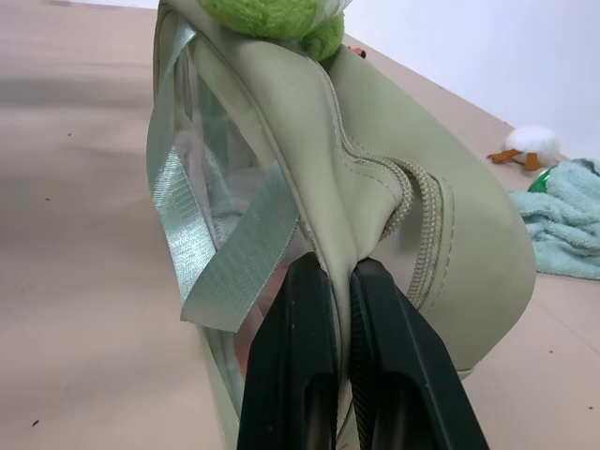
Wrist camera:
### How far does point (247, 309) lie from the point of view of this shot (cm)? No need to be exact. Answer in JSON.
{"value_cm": 12}

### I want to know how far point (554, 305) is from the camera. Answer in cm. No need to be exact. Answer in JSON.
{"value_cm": 31}

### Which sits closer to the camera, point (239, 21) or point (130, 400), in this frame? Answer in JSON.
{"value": "point (239, 21)"}

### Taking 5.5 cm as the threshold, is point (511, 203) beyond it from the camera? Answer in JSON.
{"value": true}

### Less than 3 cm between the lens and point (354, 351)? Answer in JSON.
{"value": false}

